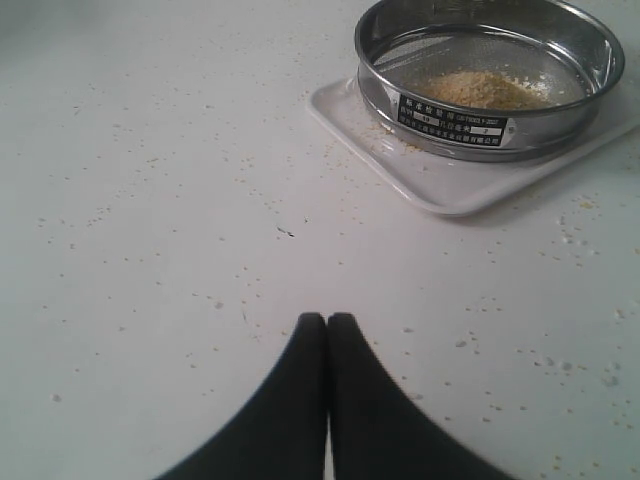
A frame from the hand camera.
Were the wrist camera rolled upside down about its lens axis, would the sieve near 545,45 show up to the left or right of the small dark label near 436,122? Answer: Left.
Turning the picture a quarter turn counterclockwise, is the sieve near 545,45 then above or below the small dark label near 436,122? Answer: Above.
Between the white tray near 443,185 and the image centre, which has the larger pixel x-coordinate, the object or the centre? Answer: The object.
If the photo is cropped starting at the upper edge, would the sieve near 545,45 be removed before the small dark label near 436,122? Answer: Yes.
